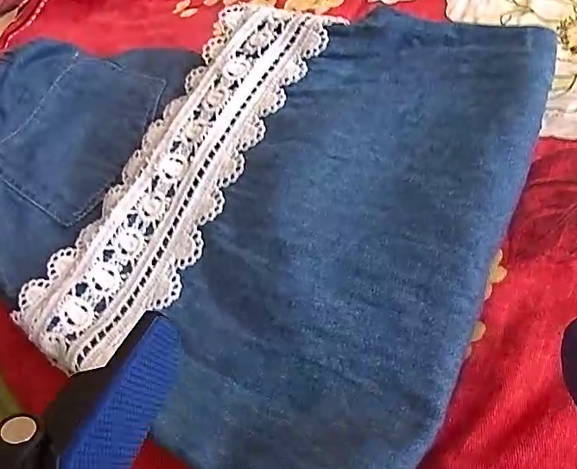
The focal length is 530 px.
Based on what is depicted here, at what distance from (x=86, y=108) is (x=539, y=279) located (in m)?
0.264

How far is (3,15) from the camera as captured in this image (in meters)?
0.585

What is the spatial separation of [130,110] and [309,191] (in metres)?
0.136

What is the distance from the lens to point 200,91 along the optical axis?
0.251 m

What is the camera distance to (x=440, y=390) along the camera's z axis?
16.0 centimetres

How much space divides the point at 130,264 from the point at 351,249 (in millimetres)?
95

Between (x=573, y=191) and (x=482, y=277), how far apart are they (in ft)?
0.177

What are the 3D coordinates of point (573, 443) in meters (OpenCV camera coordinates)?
(0.084, 0.067, 0.138)

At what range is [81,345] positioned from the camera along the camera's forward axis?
0.195 m

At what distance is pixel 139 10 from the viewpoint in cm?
41.8

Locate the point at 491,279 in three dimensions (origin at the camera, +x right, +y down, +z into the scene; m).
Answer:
(0.073, 0.017, 0.183)

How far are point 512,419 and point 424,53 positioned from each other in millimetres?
165

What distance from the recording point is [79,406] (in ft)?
0.285

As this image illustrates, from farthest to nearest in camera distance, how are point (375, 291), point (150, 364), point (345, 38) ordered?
point (345, 38), point (375, 291), point (150, 364)

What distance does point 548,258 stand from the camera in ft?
0.582

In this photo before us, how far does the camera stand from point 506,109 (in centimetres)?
19.7

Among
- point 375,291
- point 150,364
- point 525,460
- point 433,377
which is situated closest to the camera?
point 150,364

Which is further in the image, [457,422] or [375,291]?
[375,291]

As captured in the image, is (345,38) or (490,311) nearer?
(490,311)

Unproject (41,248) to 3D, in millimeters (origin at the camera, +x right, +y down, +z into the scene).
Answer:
(-128, 10, 253)

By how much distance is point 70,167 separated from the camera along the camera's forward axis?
279 mm

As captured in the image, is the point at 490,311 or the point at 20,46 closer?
the point at 490,311

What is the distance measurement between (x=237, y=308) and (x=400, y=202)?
2.84 inches
